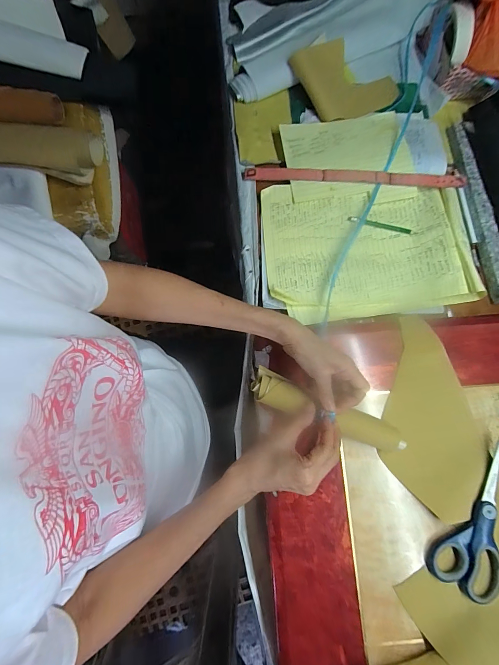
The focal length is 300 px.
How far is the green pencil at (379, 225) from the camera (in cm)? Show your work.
Edge pixels: (347, 218), (412, 232)
Physical span across the line of sight ≈ 11.3 cm
Span in pixels = √((412 - 347)² + (232 - 218)²) = 66 px
Depth = focal length × physical span / span in pixels = 300 × 11.3 / 66 = 51.4 cm
